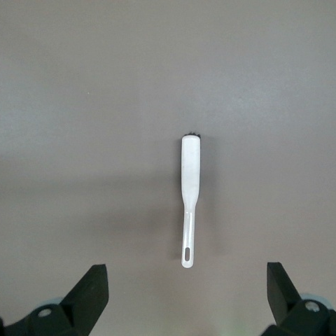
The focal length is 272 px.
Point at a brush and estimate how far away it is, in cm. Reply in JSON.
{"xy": [189, 182], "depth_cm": 59.1}
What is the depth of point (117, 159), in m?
0.621
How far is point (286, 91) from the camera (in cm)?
59.9
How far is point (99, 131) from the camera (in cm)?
61.0
